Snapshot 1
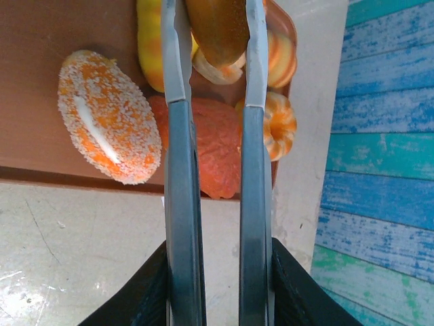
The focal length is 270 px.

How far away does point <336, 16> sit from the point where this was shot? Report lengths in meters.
0.489 m or so.
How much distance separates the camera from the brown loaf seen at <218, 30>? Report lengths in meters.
Roughly 0.114 m.
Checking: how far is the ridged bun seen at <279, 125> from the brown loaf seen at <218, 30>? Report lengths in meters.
Approximately 0.240 m.
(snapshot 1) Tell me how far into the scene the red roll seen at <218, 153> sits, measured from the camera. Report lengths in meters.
Maybe 0.262 m.
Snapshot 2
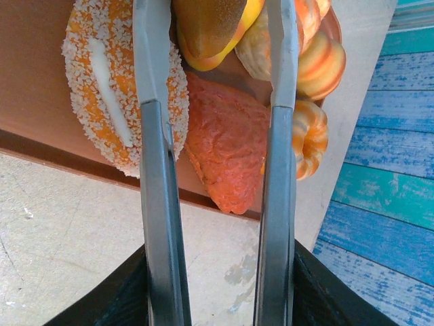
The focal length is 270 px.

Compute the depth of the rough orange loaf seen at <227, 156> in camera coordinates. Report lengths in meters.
About 0.199 m.
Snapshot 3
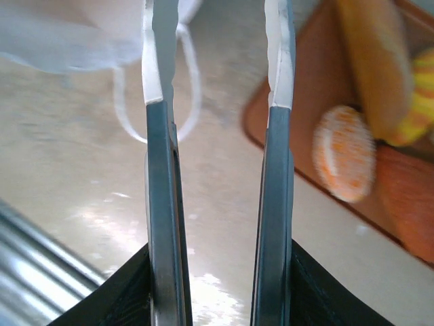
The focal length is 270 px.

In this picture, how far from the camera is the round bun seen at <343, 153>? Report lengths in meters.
The depth is 0.291 m.
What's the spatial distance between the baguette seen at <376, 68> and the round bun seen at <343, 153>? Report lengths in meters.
~0.096 m
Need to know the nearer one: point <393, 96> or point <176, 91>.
point <393, 96>
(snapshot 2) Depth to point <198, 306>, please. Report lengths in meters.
It's roughly 0.285 m from the lens.
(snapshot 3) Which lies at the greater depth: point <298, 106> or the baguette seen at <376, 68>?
It would be point <298, 106>.
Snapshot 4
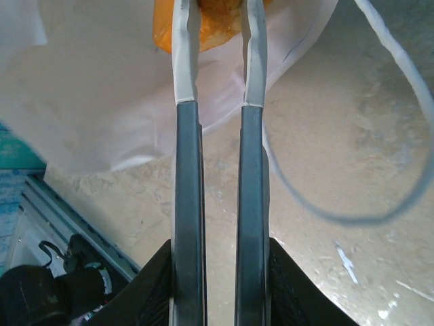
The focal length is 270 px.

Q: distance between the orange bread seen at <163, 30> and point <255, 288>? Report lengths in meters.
It's about 0.161 m.
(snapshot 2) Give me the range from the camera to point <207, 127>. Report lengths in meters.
Its depth is about 0.189 m.
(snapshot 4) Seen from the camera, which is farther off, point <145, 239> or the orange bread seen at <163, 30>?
Point <145, 239> is more distant.
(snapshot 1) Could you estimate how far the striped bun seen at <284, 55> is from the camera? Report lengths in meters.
Roughly 0.316 m.
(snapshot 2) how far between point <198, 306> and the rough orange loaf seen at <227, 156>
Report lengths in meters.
It's about 0.183 m.
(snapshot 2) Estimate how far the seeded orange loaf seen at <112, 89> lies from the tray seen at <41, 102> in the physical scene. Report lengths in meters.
Straight line: 0.051 m.
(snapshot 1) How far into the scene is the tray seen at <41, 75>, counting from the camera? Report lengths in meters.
Estimated at 0.199 m.
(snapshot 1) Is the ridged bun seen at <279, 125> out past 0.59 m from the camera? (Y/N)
N
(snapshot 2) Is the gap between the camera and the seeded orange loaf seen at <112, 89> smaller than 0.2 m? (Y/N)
Y
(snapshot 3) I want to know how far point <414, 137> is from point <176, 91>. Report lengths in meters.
approx 0.299 m
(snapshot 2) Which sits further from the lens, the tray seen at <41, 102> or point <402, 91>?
Point <402, 91>, I'd say.
